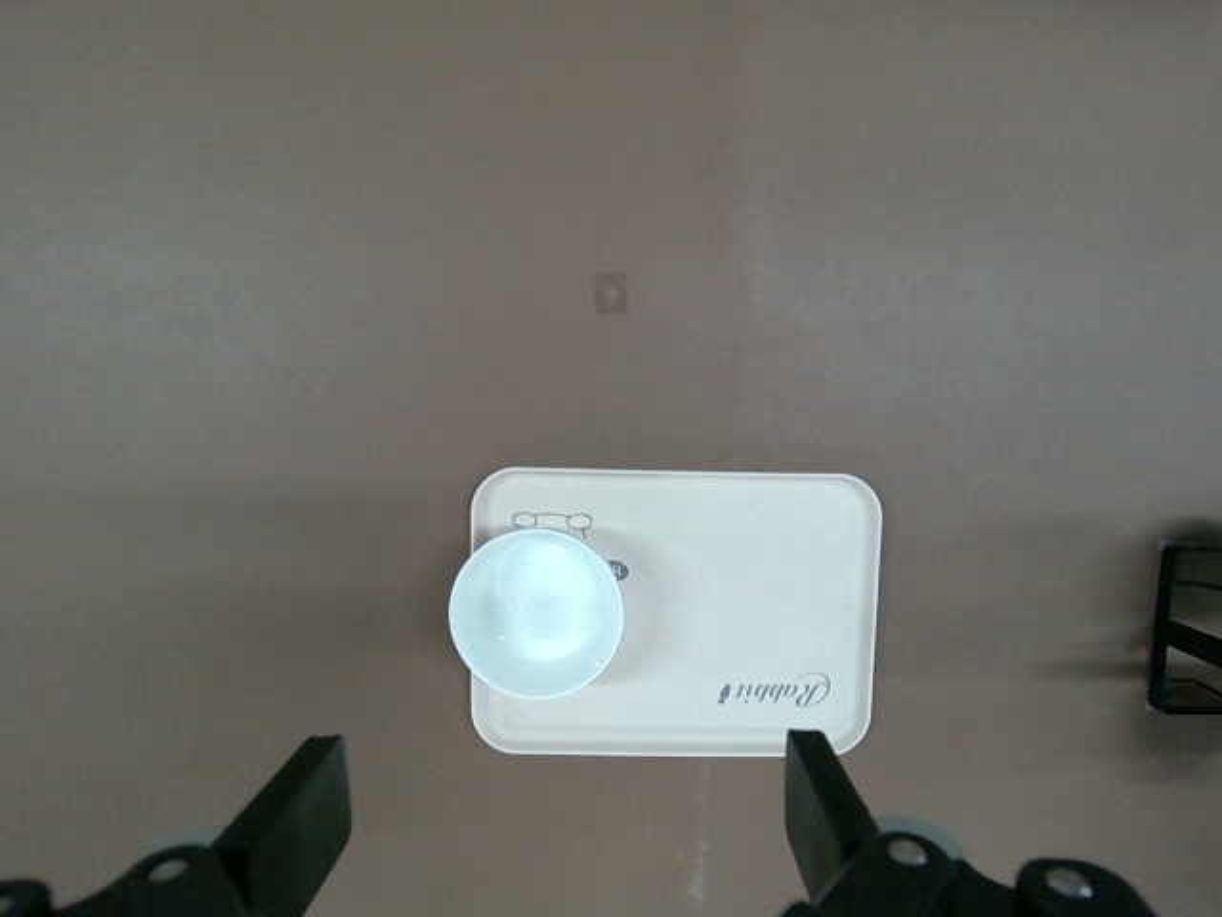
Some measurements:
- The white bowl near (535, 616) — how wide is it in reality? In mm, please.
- 119 millimeters
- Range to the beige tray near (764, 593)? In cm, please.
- 56.4 centimeters
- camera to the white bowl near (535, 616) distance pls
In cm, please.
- 54.9 centimeters
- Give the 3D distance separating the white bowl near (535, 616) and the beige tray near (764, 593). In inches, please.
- 6.9 inches
